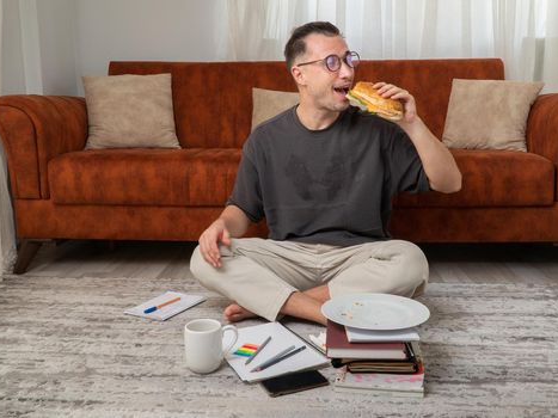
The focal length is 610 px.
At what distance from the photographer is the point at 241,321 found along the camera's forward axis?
74.7 inches

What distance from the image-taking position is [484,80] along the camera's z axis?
2811 mm

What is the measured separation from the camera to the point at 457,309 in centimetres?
198

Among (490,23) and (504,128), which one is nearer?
(504,128)

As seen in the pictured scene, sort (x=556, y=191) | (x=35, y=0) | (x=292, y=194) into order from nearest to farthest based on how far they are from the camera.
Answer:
(x=292, y=194) → (x=556, y=191) → (x=35, y=0)

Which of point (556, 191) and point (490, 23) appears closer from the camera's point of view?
point (556, 191)

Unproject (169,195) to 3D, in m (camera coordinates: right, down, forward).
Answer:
(-0.44, -0.06, 2.46)

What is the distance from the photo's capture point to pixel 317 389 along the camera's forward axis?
143 cm

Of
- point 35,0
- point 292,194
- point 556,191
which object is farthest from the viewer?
point 35,0

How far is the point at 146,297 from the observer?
2171 mm

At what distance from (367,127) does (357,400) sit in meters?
0.89

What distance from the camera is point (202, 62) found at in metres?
3.19

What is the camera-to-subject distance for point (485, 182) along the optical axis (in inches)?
92.0

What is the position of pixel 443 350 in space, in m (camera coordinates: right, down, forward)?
(0.45, 0.39, 1.65)

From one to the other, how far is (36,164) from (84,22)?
4.50 feet

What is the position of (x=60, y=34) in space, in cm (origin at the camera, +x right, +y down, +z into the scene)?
(-117, -94, 332)

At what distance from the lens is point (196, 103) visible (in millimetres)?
3076

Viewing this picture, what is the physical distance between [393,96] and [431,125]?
4.27 feet

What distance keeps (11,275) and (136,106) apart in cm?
96

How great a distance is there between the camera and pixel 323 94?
6.02 feet

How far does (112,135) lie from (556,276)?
204 centimetres

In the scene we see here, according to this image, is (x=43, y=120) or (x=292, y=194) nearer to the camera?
(x=292, y=194)

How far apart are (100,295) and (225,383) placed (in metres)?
0.89
